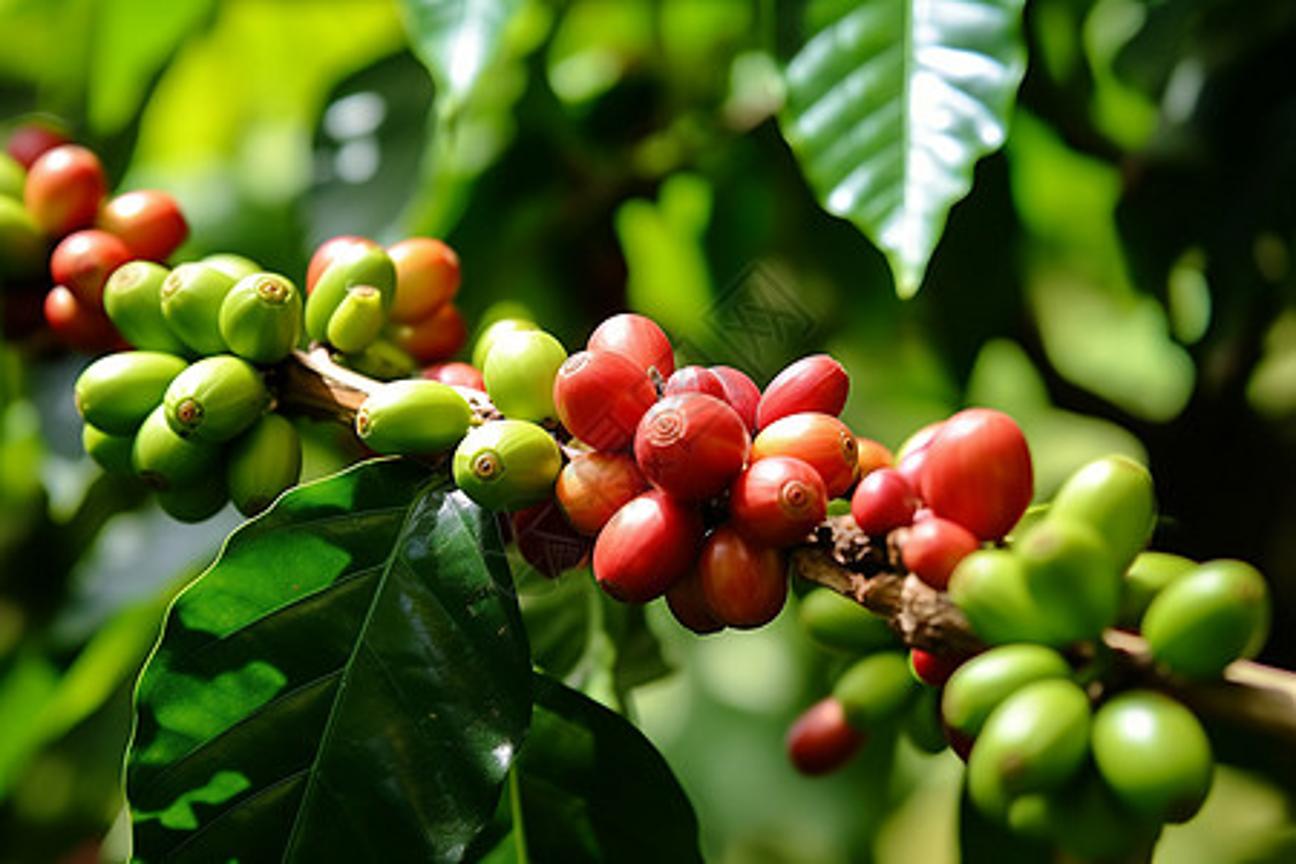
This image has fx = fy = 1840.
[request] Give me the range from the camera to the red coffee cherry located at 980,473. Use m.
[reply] 0.201 metres.
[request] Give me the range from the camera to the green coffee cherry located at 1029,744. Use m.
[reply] 0.182 metres.
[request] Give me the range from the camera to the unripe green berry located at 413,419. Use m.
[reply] 0.226 metres.
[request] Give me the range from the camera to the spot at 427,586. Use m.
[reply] 0.237 metres.
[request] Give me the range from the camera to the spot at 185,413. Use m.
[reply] 0.234 metres.
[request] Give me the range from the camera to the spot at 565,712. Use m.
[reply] 0.264 metres.
